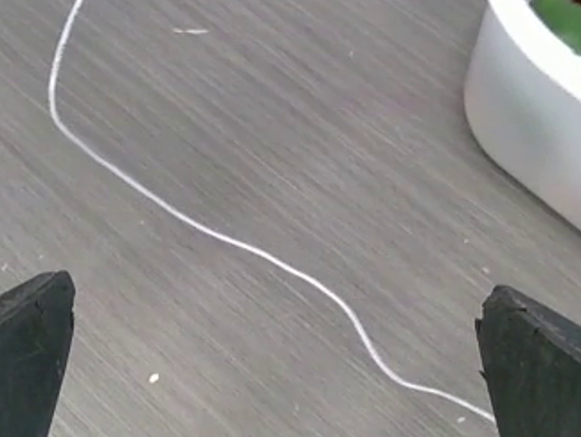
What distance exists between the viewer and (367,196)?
44.5cm

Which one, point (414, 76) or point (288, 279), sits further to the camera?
point (414, 76)

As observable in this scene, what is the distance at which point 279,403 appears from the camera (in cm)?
39.3

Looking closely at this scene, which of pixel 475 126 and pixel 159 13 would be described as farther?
pixel 159 13

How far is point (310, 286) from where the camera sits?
1.380 ft

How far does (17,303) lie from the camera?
124 mm

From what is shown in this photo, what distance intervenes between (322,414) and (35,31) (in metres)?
0.323

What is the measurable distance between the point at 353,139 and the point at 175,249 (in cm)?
13.5

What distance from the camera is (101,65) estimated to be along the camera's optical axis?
18.81 inches

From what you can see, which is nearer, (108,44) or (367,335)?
(367,335)

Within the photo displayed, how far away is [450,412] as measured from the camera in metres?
0.395

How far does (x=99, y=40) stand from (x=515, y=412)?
42.9 cm

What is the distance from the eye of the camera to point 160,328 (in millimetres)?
408

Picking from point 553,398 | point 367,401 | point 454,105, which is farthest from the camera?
point 454,105

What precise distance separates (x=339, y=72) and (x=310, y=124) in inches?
1.82

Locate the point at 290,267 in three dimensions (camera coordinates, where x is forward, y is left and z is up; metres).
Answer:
(0.425, 0.000, -0.029)

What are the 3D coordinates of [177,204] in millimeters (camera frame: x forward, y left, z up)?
(439, 71, 9)

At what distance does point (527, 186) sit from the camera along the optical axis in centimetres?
43.4

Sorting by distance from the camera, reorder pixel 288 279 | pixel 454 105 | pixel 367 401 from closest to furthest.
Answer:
pixel 367 401 < pixel 288 279 < pixel 454 105

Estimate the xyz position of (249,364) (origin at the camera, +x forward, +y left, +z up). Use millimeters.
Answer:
(401, 24, -83)

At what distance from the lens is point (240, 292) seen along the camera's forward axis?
0.418 metres

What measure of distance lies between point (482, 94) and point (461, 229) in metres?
0.083

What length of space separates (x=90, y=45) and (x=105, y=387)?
23.4 centimetres
